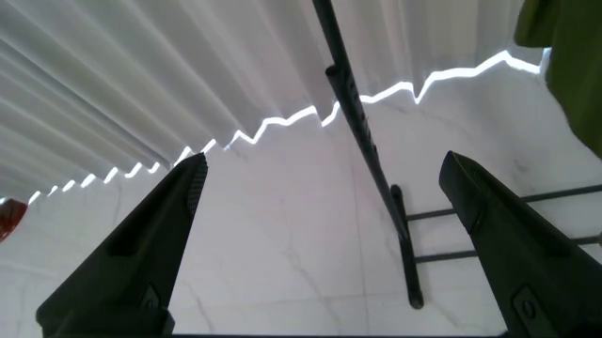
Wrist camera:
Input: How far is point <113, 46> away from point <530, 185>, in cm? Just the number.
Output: 150
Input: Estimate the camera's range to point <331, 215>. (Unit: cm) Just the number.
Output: 117
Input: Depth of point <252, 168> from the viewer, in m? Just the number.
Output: 1.45
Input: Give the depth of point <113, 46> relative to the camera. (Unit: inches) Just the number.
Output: 43
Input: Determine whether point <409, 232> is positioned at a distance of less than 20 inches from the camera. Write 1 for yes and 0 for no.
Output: 0
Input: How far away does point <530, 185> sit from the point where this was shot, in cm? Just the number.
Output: 95
